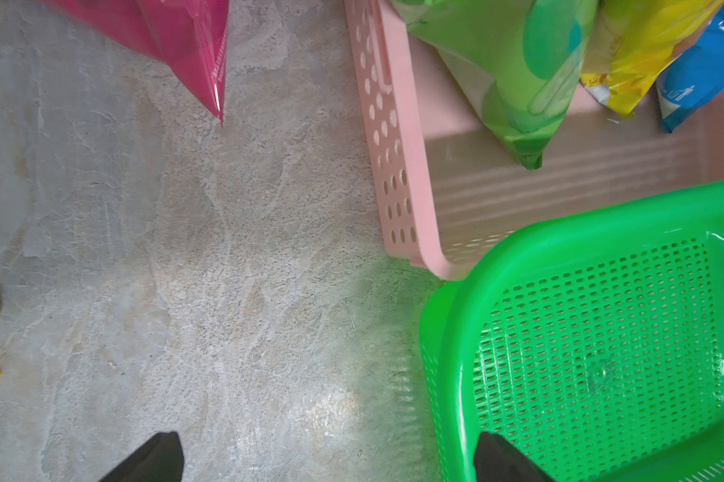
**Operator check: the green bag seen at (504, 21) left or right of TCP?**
Right, no doubt.

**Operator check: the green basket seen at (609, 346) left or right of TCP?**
Right, no doubt.

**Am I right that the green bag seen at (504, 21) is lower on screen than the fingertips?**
No.

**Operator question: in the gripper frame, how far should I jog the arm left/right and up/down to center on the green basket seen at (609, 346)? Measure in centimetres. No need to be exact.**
Move 23 cm right and 9 cm down.

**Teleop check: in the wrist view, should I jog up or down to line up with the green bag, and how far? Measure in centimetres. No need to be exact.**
11 cm up relative to the gripper axis.

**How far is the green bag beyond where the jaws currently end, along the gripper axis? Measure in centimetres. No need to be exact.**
I'd say 8 cm.

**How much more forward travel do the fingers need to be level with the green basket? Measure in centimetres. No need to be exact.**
Roughly 14 cm ahead of the tips.

